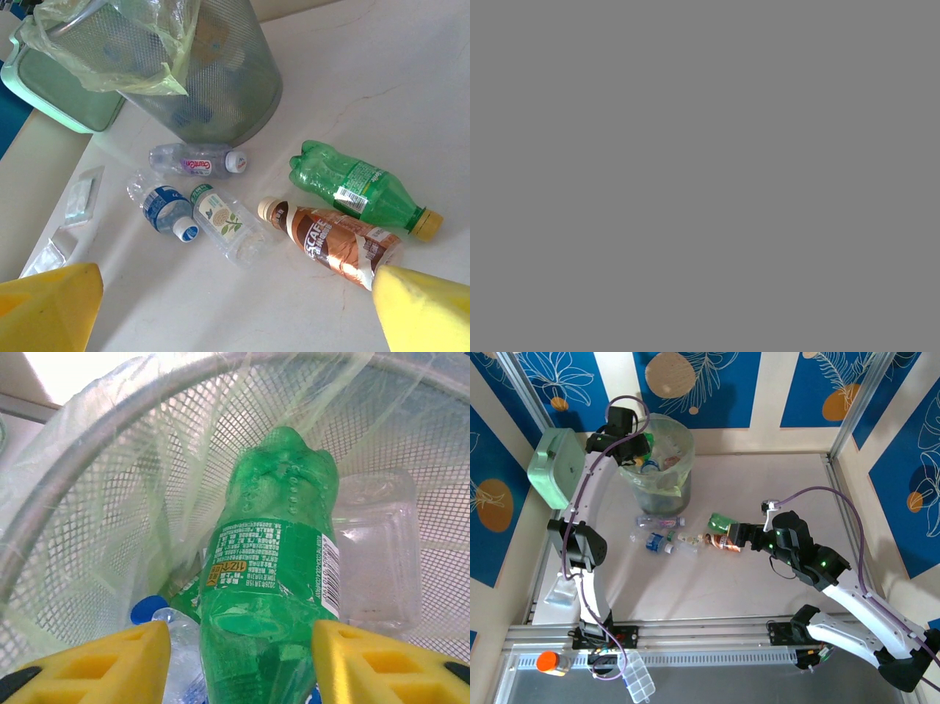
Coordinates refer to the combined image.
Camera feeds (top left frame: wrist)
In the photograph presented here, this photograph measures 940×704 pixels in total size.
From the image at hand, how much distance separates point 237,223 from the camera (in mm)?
338

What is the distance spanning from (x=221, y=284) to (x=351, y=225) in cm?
18.9

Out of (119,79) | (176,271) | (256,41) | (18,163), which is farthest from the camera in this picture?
(18,163)

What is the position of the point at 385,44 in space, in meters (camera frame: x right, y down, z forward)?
(0.228, -0.197, 0.427)

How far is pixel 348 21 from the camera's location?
486 mm

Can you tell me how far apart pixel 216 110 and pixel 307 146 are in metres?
0.139

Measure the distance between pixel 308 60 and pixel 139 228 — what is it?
41.2cm

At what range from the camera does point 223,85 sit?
37.6 cm

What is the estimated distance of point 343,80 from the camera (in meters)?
0.435

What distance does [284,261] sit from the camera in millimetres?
353

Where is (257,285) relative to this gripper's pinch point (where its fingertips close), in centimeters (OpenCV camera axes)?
(2.8, 10.1, 26.2)

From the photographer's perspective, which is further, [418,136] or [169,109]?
[169,109]

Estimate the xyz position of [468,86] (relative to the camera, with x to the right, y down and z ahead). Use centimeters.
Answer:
(28.0, -10.6, 34.0)

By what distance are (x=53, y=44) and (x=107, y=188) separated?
0.374m

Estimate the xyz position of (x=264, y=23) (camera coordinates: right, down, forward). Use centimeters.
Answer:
(6.6, -32.2, 60.3)

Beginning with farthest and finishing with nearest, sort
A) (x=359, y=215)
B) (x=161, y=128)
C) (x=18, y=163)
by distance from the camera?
(x=18, y=163)
(x=161, y=128)
(x=359, y=215)

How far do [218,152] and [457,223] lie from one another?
29.5 cm

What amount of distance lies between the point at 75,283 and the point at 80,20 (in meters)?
0.263

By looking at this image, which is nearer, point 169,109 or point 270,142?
point 169,109

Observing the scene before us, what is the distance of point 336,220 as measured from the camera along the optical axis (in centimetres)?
29.0

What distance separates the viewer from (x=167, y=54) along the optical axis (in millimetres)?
308

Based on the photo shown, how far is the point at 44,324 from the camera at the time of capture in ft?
0.222

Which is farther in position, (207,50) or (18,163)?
(18,163)

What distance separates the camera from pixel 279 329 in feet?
1.052

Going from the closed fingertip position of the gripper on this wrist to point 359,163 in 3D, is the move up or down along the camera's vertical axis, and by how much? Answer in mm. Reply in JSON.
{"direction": "up", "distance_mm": 47}

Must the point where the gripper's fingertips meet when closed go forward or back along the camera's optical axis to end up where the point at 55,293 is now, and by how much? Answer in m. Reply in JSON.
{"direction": "back", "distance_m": 0.023}

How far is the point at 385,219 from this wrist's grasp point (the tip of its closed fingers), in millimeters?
249
